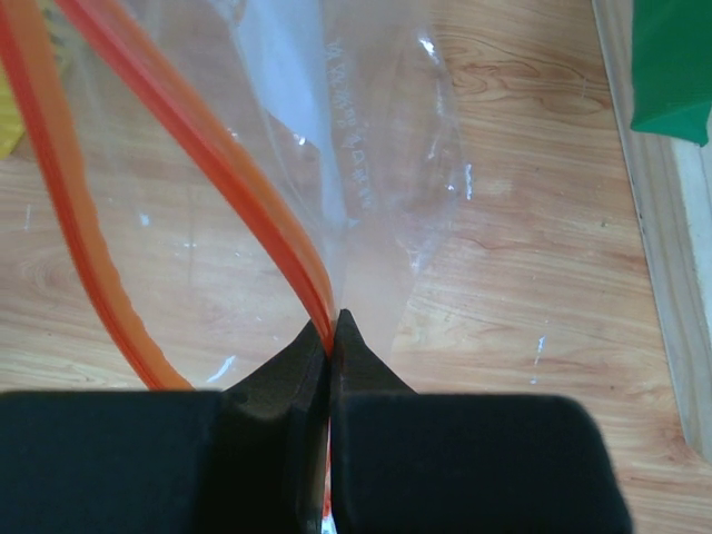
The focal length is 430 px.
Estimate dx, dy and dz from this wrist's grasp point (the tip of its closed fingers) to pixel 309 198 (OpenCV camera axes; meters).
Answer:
(-0.026, -0.069, 0.176)

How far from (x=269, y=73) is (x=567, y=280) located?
0.273 m

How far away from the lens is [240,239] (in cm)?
33.7

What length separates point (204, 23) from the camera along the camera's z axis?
12.01 inches

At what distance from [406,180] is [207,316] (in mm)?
191

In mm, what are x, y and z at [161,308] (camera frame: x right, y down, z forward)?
(-155, 36, 350)

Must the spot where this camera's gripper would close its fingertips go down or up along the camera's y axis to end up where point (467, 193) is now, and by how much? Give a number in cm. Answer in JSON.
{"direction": "up", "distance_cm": 7.3}

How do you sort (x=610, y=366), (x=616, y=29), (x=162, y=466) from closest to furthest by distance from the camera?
(x=162, y=466), (x=616, y=29), (x=610, y=366)

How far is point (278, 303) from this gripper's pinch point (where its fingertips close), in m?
0.204

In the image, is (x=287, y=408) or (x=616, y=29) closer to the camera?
(x=287, y=408)

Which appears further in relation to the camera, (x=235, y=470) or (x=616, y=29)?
(x=616, y=29)

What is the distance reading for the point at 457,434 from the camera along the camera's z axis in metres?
0.031

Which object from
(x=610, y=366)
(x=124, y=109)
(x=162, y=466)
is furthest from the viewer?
(x=610, y=366)

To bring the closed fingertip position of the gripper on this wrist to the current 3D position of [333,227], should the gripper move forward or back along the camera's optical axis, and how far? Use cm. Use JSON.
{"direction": "forward", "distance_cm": 18.1}

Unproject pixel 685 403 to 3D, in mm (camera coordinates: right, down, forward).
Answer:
(262, 109, 336)

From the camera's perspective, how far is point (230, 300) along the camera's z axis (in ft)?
1.138

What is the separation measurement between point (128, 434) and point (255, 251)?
313mm

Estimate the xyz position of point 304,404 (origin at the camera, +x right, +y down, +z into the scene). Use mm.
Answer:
(-8, 23, 72)

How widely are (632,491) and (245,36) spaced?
1.584ft

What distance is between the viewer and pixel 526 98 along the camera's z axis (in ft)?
1.015

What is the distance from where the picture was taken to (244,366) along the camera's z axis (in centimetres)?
35.8

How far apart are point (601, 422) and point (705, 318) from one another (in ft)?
0.405

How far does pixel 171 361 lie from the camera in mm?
358

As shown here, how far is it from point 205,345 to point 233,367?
29mm

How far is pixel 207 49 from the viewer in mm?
309

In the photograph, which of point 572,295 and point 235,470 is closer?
point 235,470

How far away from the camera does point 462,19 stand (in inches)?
11.82
